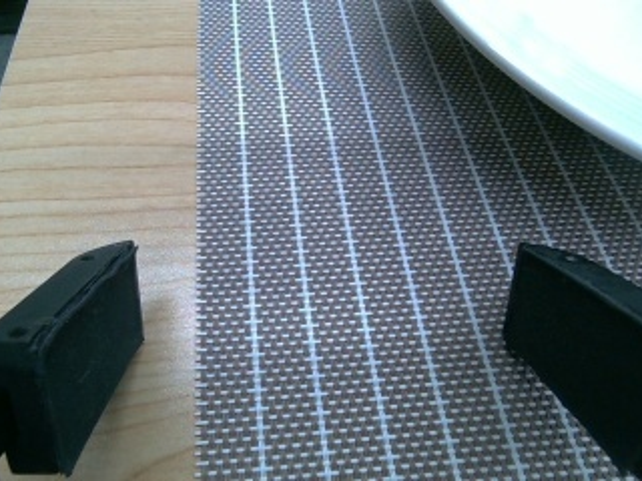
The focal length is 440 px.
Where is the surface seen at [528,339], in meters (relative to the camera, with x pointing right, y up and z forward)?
(0.040, -0.019, 0.087)

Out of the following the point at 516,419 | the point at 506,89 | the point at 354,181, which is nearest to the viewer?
the point at 516,419

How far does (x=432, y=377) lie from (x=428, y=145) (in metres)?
0.067

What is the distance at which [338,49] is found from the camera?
148 millimetres

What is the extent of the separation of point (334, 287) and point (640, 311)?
0.059 meters

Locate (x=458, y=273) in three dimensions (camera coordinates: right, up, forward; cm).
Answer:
(3.4, -0.8, 11.2)

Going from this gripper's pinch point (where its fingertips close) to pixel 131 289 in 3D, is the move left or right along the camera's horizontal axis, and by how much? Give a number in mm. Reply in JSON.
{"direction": "left", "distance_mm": 37}

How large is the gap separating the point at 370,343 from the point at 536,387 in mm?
37

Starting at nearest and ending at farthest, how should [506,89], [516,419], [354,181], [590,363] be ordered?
[590,363], [516,419], [354,181], [506,89]

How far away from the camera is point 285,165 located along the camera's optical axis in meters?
0.124

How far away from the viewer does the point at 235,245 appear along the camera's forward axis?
111 millimetres

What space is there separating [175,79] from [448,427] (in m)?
0.125

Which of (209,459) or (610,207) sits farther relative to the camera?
(610,207)

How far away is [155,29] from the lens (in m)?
0.148

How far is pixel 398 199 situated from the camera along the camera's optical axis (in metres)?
0.121

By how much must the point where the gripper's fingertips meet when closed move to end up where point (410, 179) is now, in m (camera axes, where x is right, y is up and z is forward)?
(0.025, 0.025, 0.011)

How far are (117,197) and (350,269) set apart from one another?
0.066 m

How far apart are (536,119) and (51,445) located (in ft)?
0.484

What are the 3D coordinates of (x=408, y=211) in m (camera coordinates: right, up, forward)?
(0.023, 0.008, 0.120)

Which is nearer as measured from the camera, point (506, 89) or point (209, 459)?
point (209, 459)

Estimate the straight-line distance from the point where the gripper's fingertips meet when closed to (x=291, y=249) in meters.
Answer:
0.010

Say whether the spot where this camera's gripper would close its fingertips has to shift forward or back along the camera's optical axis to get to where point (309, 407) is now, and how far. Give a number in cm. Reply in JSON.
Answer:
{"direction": "back", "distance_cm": 2.0}

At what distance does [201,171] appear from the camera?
0.396 feet

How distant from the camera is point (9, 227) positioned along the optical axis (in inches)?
4.25

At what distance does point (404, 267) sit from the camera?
112 millimetres

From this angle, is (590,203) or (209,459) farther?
(590,203)

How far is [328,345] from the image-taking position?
0.330 feet
